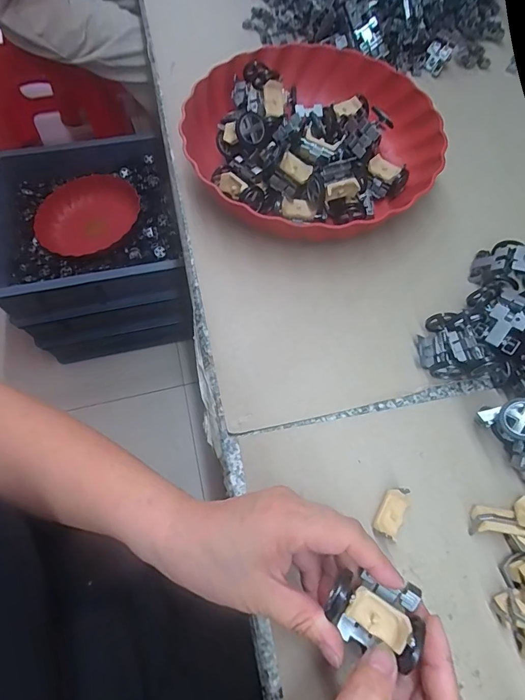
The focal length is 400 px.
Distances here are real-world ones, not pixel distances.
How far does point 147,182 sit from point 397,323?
2.993ft

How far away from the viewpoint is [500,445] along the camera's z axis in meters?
0.311

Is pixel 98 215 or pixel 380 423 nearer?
pixel 380 423

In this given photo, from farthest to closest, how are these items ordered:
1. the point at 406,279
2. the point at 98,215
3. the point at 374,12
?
the point at 98,215
the point at 374,12
the point at 406,279

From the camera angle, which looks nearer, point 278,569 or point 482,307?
point 278,569

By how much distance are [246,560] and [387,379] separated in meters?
0.180

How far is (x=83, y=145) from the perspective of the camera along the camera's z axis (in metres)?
1.067

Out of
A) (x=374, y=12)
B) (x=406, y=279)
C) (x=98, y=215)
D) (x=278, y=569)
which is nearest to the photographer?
(x=278, y=569)

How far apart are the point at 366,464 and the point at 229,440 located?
0.103 metres

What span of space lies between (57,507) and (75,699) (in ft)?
0.366

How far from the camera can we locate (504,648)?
25.5 cm

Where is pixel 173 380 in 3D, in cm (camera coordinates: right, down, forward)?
(-24.8, 8.5, 113.4)

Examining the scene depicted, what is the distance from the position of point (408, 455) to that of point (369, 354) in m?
0.085

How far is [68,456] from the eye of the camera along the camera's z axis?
26.1 cm

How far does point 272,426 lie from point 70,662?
0.192m

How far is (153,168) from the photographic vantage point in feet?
3.507

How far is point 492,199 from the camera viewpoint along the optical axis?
561 millimetres

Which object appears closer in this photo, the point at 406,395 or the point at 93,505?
the point at 93,505

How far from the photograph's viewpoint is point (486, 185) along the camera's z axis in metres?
0.557

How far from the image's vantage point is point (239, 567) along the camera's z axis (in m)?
0.218

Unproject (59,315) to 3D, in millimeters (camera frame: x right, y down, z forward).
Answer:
(-471, -80, 942)

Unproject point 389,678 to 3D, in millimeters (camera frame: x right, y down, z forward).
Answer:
(63, 162, 200)

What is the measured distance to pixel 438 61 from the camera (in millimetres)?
504
